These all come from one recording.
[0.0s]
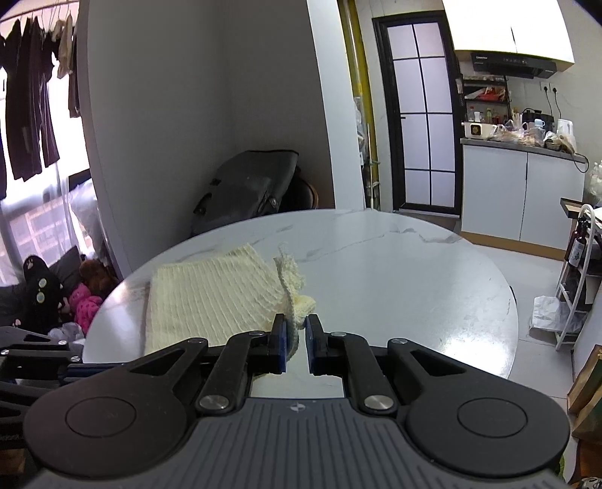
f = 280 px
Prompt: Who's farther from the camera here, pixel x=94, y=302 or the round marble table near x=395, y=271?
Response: Pixel x=94, y=302.

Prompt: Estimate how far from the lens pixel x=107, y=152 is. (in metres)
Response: 0.740 m.

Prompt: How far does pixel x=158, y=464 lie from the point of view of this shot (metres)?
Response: 0.038 m.

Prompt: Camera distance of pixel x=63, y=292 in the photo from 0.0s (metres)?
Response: 1.425 m.

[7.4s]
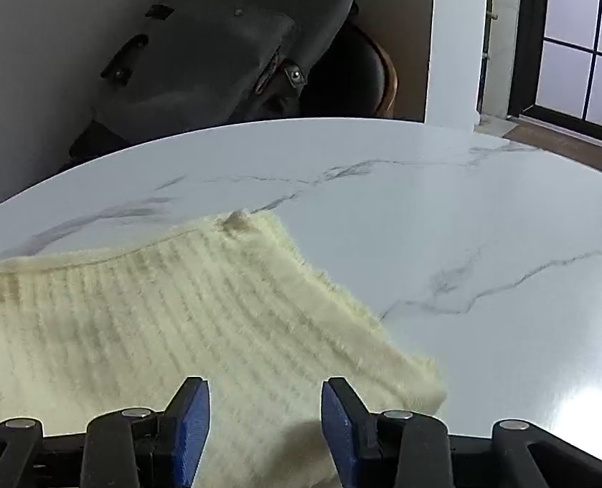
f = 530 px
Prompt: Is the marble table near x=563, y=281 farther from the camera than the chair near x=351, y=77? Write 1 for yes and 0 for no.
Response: 0

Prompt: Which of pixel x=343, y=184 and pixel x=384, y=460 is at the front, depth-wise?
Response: Pixel x=384, y=460.

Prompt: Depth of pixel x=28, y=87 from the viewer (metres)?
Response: 0.768 m.

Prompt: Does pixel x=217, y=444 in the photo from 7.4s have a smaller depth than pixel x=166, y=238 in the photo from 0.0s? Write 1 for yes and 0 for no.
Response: 1

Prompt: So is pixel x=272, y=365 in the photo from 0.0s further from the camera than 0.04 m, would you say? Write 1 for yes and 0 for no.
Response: 1

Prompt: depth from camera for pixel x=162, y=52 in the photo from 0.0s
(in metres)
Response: 0.777 m.

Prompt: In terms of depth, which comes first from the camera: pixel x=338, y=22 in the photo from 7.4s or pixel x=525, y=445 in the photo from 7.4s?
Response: Pixel x=525, y=445 in the photo from 7.4s.

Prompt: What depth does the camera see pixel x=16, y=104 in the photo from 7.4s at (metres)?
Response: 0.763 m.

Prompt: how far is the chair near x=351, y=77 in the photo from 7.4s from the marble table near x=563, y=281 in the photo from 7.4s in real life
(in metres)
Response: 0.552 m.

